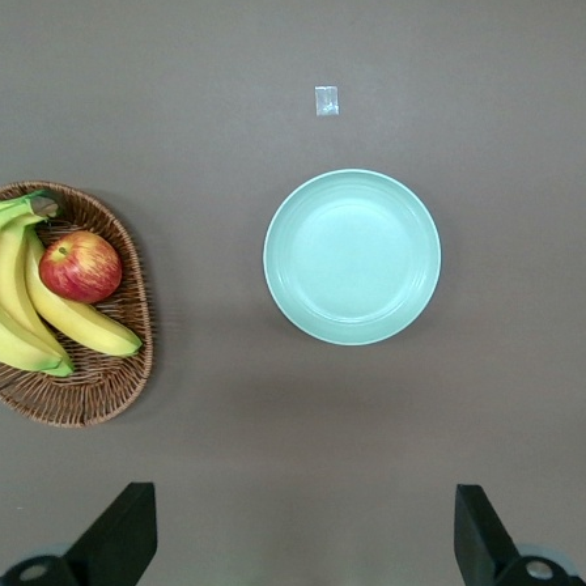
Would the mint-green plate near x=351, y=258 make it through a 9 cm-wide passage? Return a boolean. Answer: false
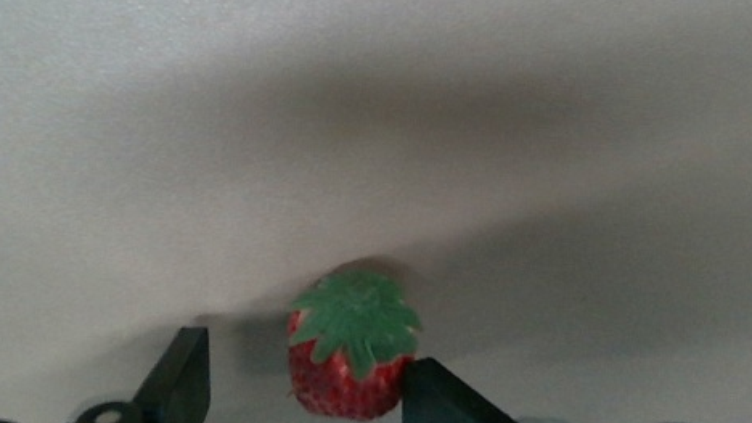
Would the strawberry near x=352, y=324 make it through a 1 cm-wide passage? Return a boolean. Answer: false
